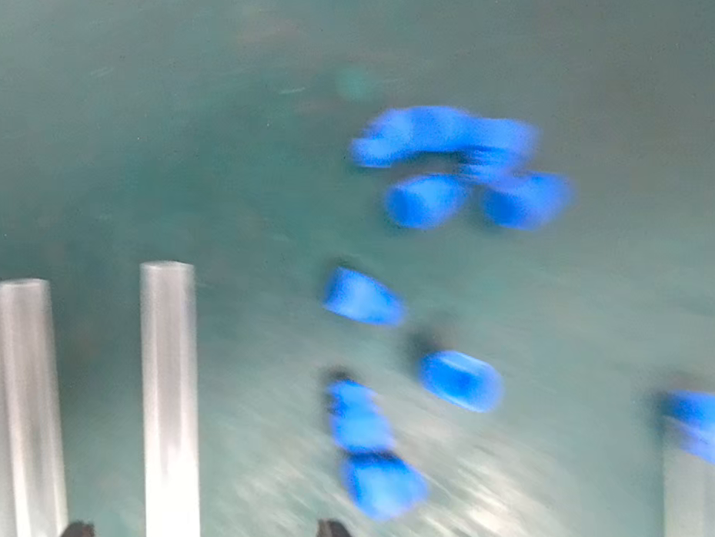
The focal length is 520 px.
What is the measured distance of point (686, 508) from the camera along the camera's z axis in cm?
22.4

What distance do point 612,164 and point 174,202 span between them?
0.17 m

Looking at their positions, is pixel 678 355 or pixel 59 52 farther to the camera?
pixel 678 355

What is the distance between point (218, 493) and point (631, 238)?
17.8 centimetres

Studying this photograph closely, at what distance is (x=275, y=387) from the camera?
0.19 m

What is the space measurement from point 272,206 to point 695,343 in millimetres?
162

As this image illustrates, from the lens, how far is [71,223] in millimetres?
172

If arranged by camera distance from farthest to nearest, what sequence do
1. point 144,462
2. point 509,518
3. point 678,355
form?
point 678,355 > point 509,518 > point 144,462

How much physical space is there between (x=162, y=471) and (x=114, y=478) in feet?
0.06

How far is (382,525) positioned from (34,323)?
14.2 centimetres

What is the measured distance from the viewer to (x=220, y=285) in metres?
0.19

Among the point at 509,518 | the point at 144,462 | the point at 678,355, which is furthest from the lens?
the point at 678,355

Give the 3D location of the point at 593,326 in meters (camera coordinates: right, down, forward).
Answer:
(0.081, 0.020, 0.224)

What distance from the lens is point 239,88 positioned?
197 millimetres

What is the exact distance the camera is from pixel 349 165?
8.09 inches

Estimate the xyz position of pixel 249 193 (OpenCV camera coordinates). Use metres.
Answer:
(-0.042, -0.027, 0.193)

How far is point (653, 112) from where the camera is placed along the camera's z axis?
242 millimetres

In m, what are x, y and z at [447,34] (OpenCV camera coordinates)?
(0.032, -0.087, 0.224)

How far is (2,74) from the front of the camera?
0.561ft

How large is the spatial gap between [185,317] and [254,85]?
0.09 m

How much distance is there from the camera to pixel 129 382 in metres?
0.17

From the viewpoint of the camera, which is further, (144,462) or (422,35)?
(422,35)

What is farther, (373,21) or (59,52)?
(373,21)
